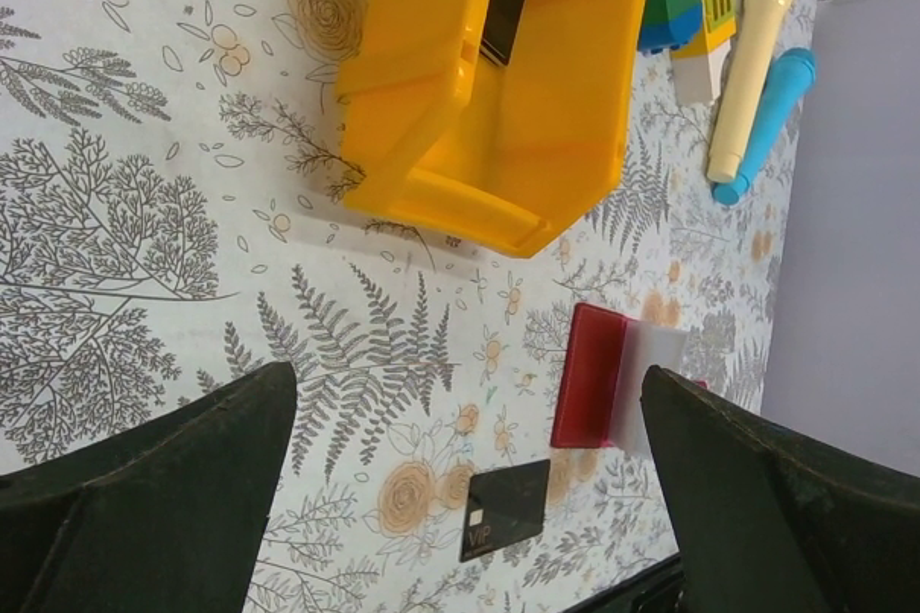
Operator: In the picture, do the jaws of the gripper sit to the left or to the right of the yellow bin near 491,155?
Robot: left
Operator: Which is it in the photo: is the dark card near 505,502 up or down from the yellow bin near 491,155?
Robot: down
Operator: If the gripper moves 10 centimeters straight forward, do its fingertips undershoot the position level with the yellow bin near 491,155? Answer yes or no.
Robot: yes
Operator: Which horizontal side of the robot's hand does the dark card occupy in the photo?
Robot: right
